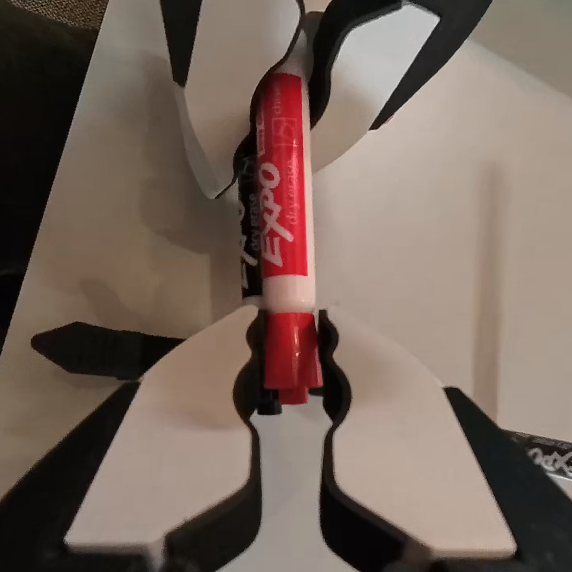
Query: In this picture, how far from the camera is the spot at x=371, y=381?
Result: 9.5 cm
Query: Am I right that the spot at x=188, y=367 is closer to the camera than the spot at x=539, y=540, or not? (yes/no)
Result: no
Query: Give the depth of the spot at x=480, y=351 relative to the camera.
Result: 25.4 cm
